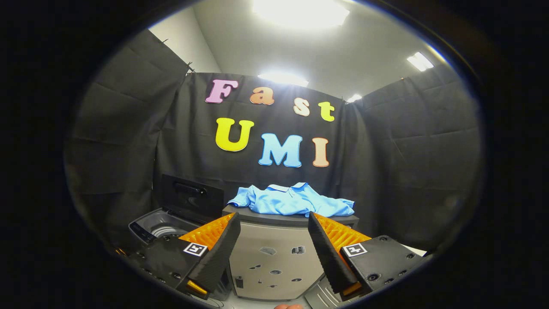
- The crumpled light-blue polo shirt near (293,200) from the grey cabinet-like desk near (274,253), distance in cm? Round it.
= 19
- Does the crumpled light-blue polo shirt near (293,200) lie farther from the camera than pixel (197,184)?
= Nope
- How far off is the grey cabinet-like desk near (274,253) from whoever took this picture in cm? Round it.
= 31
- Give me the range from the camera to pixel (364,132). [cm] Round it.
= 102
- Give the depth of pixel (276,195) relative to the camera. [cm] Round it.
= 39
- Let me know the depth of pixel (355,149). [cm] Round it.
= 109
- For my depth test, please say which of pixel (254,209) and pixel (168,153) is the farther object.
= pixel (168,153)
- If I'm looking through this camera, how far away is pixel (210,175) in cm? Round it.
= 104
